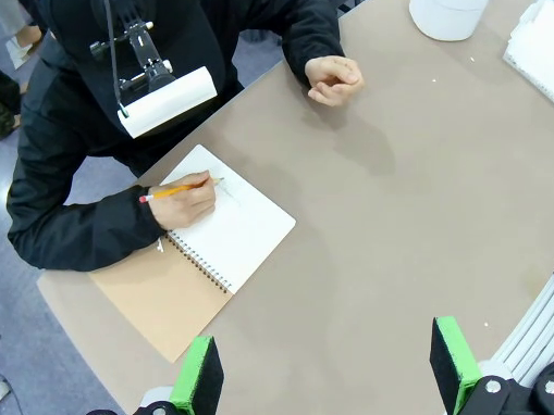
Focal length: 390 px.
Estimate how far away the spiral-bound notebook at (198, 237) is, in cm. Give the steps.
True size ≈ 28.1 cm
Opposite edges: (129, 319), (246, 182)
Size in pixels = sqrt((246 - 129)^2 + (319 - 182)^2) = 180 px
Distance from the camera = focal length * true size / size in pixels = 390 * 28.1 / 180 = 60.9 cm
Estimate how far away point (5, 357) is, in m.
1.333
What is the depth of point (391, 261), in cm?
56.7
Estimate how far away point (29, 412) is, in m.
1.270
